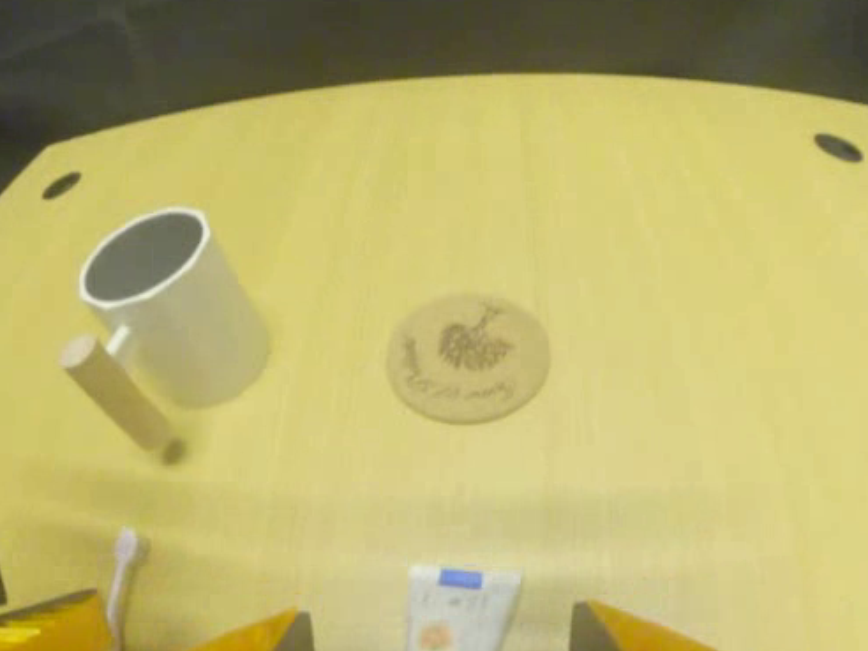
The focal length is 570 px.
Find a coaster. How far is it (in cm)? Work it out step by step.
Position in the image: (471, 357)
Endpoints: (389, 359), (549, 359)
Size in the image = 549 - 389 = 160 px
True size ≈ 9.5 cm
Distance from the camera = focal length · true size / size in the image = 570 · 9.5 / 160 = 33.8 cm
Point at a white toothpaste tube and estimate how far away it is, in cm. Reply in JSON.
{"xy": [463, 598], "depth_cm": 21.7}
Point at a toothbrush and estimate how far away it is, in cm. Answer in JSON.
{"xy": [126, 542], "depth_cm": 25.8}
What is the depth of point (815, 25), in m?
0.422
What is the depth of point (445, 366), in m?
0.330
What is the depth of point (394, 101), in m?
0.586
